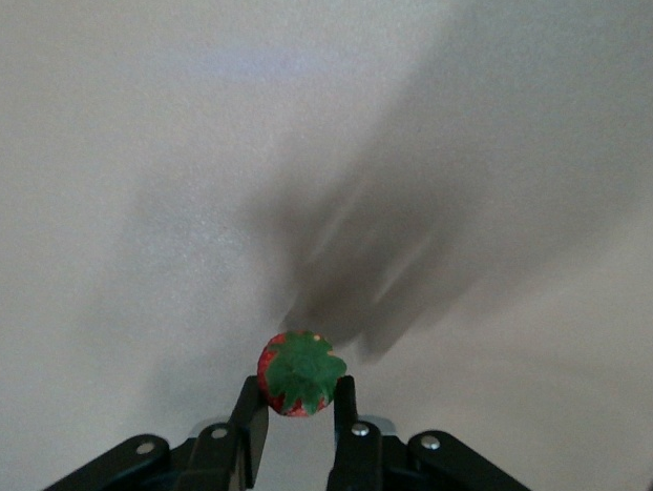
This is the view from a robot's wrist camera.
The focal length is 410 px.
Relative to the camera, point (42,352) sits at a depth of 18.5 cm.
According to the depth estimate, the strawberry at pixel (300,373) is 13.8 cm from the camera.
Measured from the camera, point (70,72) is 14.0 cm away.
